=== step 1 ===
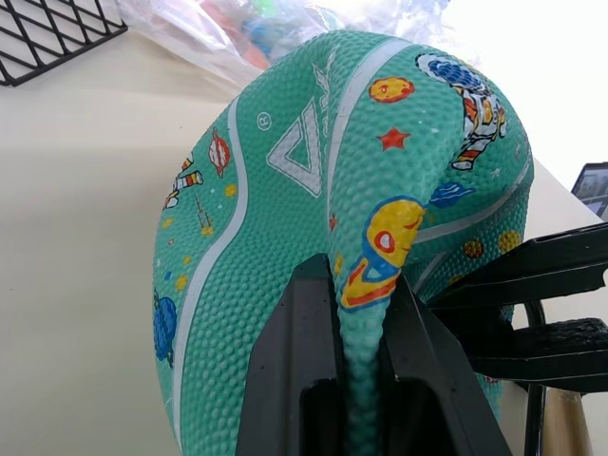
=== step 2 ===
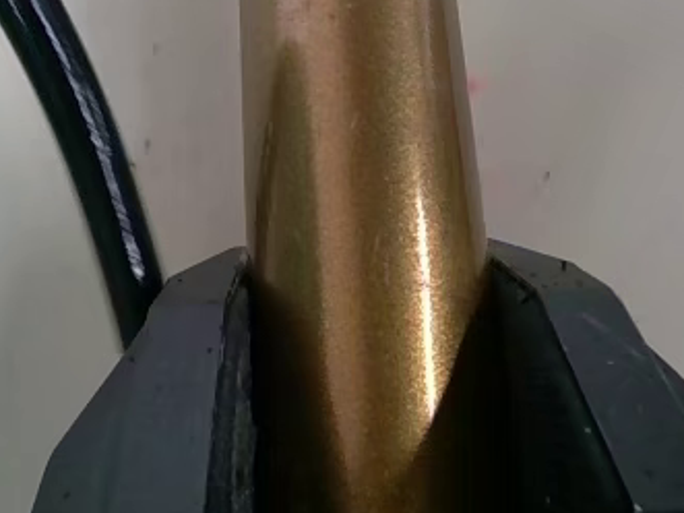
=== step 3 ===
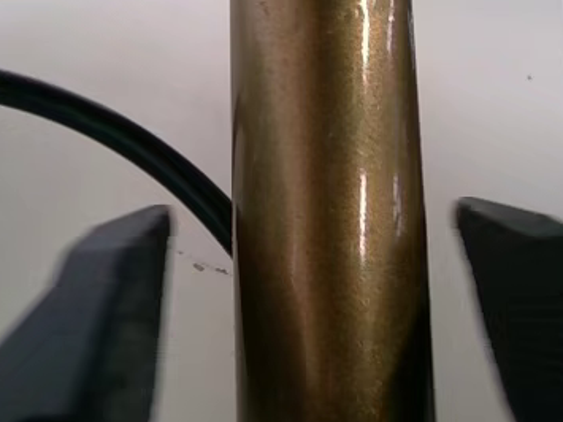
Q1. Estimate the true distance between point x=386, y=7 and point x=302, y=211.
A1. 3.3 cm

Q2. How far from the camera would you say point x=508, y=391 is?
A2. 8.7 cm

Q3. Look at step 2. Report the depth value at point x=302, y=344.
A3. 7.9 cm

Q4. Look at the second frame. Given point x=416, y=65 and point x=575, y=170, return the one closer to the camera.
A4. Point x=416, y=65

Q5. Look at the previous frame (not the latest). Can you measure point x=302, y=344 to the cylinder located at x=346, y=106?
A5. 2.4 cm

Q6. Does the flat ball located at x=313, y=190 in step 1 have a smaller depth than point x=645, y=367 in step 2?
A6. No

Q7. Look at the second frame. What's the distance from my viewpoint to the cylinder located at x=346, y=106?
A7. 8.4 cm

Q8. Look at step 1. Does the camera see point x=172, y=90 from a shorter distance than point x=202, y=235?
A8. No

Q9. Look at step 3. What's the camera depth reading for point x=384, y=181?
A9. 8.6 cm

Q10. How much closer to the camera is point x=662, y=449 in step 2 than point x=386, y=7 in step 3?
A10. 2.7 cm

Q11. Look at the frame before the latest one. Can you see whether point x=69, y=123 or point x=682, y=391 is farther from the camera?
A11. Point x=69, y=123

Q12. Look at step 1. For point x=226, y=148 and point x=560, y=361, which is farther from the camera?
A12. Point x=226, y=148

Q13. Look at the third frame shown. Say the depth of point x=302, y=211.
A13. 8.4 cm

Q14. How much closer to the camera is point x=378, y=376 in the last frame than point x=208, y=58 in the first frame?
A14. 28.0 cm

